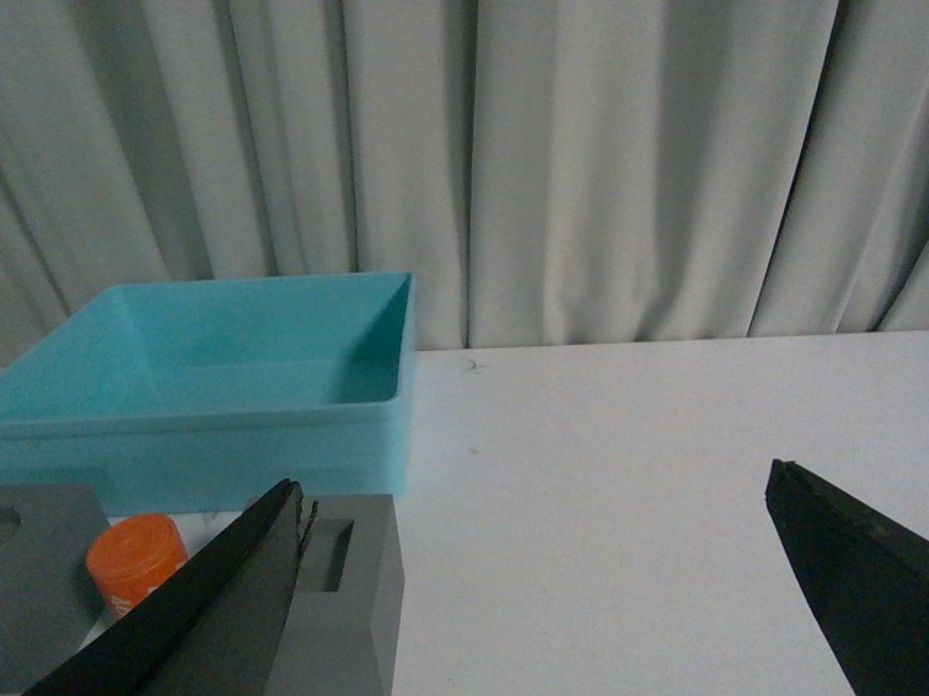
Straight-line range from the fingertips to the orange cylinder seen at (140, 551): 30.0 centimeters.
